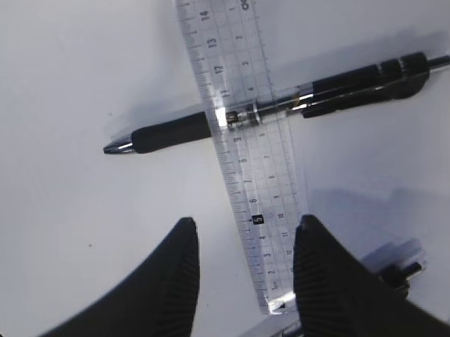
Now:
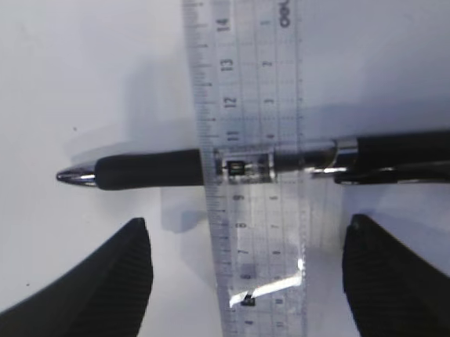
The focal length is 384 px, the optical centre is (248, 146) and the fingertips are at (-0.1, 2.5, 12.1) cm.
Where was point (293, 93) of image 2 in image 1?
[260, 55]
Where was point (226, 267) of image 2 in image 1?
[237, 196]
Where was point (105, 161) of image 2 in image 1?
[137, 131]
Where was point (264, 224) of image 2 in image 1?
[259, 156]
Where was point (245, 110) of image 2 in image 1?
[230, 73]
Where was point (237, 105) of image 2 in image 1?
[224, 70]
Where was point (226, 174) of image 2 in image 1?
[226, 123]
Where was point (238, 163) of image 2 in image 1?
[232, 113]
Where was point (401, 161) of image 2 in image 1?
[343, 92]
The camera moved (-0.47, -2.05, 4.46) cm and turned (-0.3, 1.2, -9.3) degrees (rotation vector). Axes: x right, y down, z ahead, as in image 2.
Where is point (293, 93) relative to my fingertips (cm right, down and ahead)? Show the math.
Same point in image 1: (260, 55)
Lens distortion: small
Without the rotation = (260, 55) rotated by (0.3, -1.2, 9.3) degrees = (267, 55)
Disparity in y = 55 − 93 = -38 px
Pixels from centre = 55 − 146 = -91 px
Depth = (focal length × move down − pixels from centre × move ahead) ÷ disparity = (384 × (-2.05) − (-91) × 4.46) ÷ (-38) = (-787.2 − (-405.86)) ÷ (-38) = -381.34 ÷ (-38) = 10.0 cm
Right of the camera = (x − centre x) × depth ÷ focal length = (293 − 248) × 10.0 ÷ 384 = 1.2 cm
Down from the camera = (y − centre y) × depth ÷ focal length = (93 − 146) × 10.0 ÷ 384 = -1.4 cm
Offset = (right, down, depth) − fingertips = (1.2, -1.4, 10.0) − (-0.1, 2.5, 12.1) = (1.3, -3.9, -2.1) cm
Between the fingers? no
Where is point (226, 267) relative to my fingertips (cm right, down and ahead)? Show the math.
Same point in image 1: (237, 196)
Lens distortion: small
Without the rotation = (237, 196) rotated by (0.3, -1.2, 9.3) degrees = (221, 191)
Disparity in y = 191 − 267 = -76 px
Pixels from centre = 191 − 146 = 45 px
Depth = (focal length × move down − pixels from centre × move ahead) ÷ disparity = (384 × (-2.05) − 45 × 4.46) ÷ (-76) = (-787.2 − 200.7) ÷ (-76) = -987.9 ÷ (-76) = 13.0 cm
Right of the camera = (x − centre x) × depth ÷ focal length = (226 − 248) × 13.0 ÷ 384 = -0.7 cm
Down from the camera = (y − centre y) × depth ÷ focal length = (267 − 146) × 13.0 ÷ 384 = 4.1 cm
Offset = (right, down, depth) − fingertips = (-0.7, 4.1, 13.0) − (-0.1, 2.5, 12.1) = (-0.6, 1.6, 0.9) cm
Between the fingers? maybe
